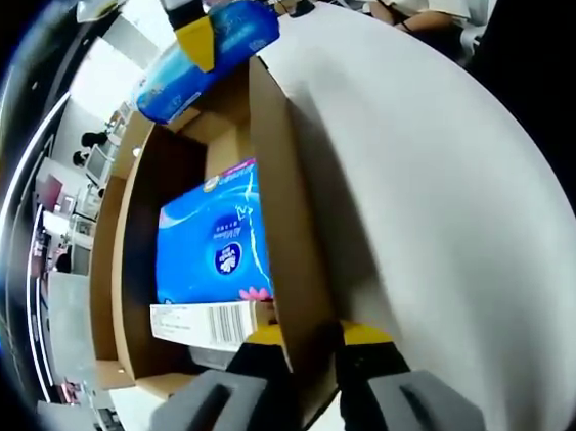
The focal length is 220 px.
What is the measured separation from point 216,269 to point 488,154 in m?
0.25

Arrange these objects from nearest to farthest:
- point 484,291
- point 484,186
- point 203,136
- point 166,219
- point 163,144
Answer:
point 484,291, point 484,186, point 166,219, point 163,144, point 203,136

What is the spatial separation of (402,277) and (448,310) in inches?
1.82

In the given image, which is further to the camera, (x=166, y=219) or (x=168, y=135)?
(x=168, y=135)

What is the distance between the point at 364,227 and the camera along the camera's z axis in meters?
0.16

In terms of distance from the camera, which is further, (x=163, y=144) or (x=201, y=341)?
(x=163, y=144)

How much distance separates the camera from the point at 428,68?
17.8cm

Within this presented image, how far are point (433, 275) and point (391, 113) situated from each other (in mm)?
156

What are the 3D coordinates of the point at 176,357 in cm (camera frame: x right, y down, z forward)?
(-12.4, 14.7, 16.9)

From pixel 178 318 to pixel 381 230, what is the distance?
17.0cm

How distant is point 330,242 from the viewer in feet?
0.57

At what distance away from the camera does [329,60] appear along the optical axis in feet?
0.82

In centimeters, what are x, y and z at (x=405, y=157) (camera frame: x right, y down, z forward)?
(10.0, -5.2, 16.2)

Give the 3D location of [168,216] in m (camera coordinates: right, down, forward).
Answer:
(-0.120, -0.001, 0.191)

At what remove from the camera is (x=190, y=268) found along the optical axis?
0.504 feet

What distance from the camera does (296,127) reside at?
23.1 centimetres

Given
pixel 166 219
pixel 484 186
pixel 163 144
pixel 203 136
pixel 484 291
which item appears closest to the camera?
pixel 484 291

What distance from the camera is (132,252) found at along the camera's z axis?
17.3cm

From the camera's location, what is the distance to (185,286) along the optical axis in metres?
0.15

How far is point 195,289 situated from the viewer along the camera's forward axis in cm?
14.5

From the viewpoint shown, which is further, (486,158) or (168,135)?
(168,135)

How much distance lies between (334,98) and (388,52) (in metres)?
0.13

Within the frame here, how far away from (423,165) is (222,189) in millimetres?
165
